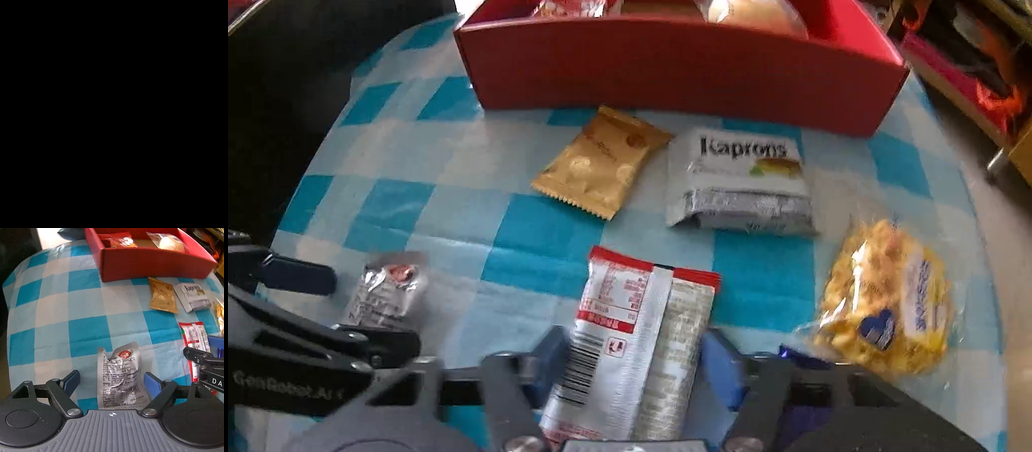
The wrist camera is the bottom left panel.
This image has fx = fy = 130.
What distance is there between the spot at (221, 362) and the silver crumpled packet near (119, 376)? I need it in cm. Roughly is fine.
12 centimetres
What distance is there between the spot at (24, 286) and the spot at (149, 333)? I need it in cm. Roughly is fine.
25 centimetres
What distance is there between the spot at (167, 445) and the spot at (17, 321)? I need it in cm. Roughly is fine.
24 centimetres
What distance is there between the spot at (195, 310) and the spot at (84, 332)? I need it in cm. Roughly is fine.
21 centimetres
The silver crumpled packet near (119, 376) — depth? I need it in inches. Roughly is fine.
6 inches
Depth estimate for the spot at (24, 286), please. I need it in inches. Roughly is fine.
8 inches
